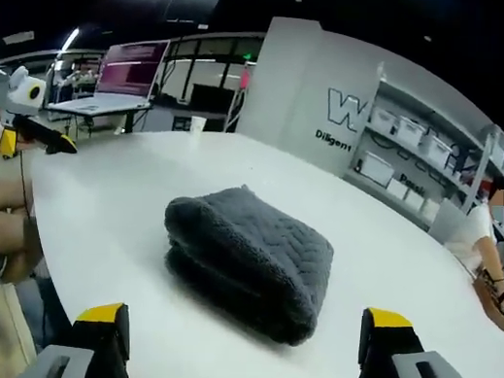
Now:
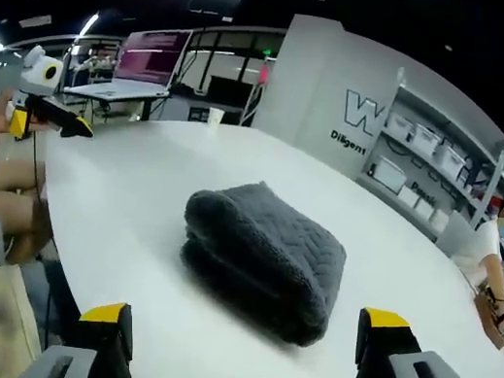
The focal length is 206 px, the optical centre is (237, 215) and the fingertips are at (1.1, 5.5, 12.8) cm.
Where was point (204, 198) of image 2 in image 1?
[182, 205]
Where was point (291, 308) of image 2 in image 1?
[277, 308]
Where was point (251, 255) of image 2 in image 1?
[230, 257]
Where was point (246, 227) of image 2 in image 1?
[223, 231]
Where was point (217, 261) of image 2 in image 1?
[199, 267]
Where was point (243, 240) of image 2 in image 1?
[219, 243]
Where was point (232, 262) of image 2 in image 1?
[214, 266]
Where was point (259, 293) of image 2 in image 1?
[243, 295]
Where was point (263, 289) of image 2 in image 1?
[245, 289]
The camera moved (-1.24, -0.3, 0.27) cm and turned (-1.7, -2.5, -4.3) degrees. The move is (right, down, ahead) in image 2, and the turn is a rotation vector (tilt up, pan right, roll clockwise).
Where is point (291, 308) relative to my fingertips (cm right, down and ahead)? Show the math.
Match in image 1: (277, 308)
Lens distortion: too large to triangulate
Estimated depth ≈ 17.0 cm
Right of the camera ≈ 4.9 cm
Down from the camera ≈ 8.5 cm
From the fingertips = (right, down, depth) − fingertips = (4.9, 8.5, 17.0) − (1.1, 5.5, 12.8) = (3.8, 3.0, 4.2) cm
Between the fingers? no
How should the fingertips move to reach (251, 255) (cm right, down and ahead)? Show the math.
Match in image 1: (230, 257)
Lens distortion: small
With the camera's turn undone = (230, 257) rotated by (1.7, 2.5, 4.3) degrees = (236, 250)
Parallax in x = 236 − 251 = -15 px
Pixels from centre = 236 − 237 = -1 px
Depth = (focal length × move right − pixels from centre × move ahead) / parallax = (206 × (-1.24) − (-1) × 0.27) / (-15) = (-255.44 − (-0.27)) / (-15) = -255.17 / (-15) = 17.0 cm
Right of the camera = (x − centre x) × depth / focal length = (251 − 237) × 17.0 / 206 = 1.2 cm
Down from the camera = (y − centre y) × depth / focal length = (255 − 215) × 17.0 / 206 = 3.3 cm
From the fingertips = (right, down, depth) − fingertips = (1.2, 3.3, 17.0) − (1.1, 5.5, 12.8) = (0.1, -2.2, 4.2) cm
Between the fingers? no
